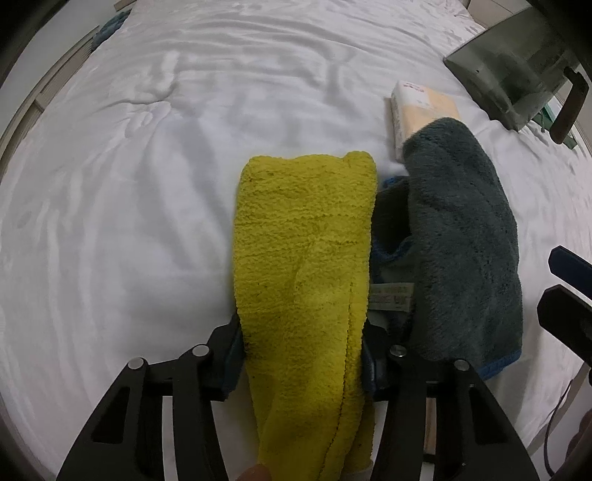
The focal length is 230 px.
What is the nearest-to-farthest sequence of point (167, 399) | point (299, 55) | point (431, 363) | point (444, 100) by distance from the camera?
1. point (431, 363)
2. point (167, 399)
3. point (444, 100)
4. point (299, 55)

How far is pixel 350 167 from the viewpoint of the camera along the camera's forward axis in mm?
99

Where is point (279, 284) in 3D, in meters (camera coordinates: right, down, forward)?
(-0.008, 0.014, 0.091)

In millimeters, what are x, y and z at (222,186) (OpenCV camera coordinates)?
(-40, -33, 111)

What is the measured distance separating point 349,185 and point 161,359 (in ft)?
0.403

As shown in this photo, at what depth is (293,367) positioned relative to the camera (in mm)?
80

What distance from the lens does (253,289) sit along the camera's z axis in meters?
0.091

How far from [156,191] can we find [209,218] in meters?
0.041

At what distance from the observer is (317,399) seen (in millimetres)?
74

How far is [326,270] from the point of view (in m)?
0.088

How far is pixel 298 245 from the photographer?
9.3 centimetres

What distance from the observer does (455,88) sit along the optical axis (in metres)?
0.146

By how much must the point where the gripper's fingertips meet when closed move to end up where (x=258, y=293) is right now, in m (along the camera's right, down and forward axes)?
(-0.016, -0.017, -0.040)

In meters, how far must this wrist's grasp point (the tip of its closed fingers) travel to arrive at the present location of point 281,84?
0.156

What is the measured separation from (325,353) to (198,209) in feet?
0.296

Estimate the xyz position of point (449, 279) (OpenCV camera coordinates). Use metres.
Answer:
(0.058, 0.011, 0.072)

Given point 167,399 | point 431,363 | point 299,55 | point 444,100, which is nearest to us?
point 431,363

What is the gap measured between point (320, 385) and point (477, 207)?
0.314 feet

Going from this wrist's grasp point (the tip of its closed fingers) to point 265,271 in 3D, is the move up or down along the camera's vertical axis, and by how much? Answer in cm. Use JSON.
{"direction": "up", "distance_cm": 2.6}

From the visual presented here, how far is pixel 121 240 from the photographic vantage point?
0.329 ft

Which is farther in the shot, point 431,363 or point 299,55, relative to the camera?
point 299,55

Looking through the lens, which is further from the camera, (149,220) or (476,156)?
(149,220)

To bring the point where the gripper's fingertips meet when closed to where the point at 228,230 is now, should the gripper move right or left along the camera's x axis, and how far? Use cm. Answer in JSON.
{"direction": "left", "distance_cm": 3.4}

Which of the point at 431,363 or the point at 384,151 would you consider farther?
the point at 384,151

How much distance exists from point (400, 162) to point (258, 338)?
0.126m

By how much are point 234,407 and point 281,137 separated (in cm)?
14.9

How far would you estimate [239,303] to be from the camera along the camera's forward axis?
0.299 feet
